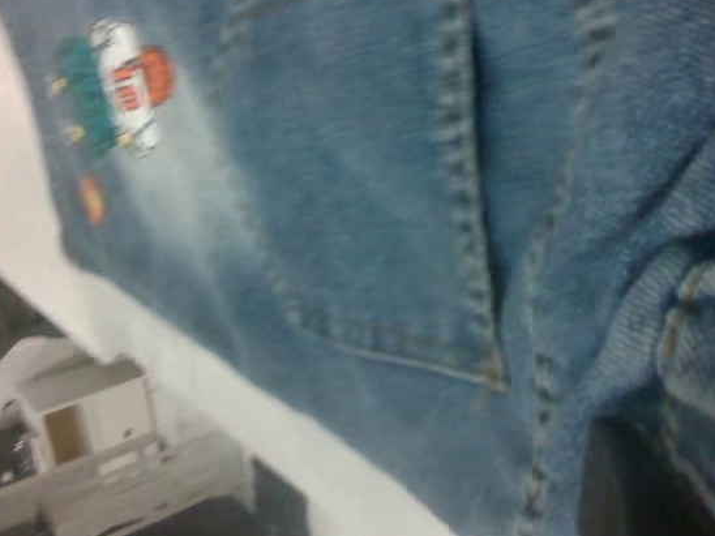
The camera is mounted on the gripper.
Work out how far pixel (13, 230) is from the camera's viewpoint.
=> It's 62.4 centimeters away.
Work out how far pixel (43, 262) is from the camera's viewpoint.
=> It's 57.3 centimeters away.
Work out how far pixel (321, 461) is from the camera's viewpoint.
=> It's 30.8 centimeters away.
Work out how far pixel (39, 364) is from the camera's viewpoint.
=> It's 348.6 centimeters away.
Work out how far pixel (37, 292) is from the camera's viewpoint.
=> It's 62.3 centimeters away.
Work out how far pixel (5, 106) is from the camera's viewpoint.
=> It's 52.3 centimeters away.
